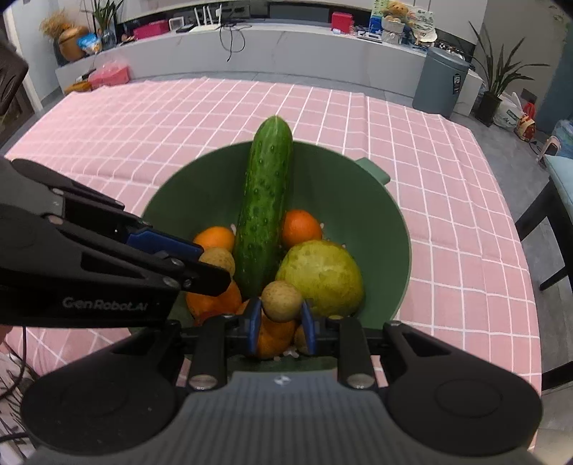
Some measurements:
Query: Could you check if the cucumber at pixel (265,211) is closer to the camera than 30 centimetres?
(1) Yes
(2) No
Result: 1
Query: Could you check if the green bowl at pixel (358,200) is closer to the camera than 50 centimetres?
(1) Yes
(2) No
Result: 1
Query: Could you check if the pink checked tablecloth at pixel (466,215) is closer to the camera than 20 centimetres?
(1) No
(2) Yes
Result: 1
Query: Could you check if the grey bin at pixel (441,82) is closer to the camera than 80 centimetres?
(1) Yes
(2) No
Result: 2
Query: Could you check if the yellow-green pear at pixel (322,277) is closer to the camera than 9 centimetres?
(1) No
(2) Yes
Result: 1
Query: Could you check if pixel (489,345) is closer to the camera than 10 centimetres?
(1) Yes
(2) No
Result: 2
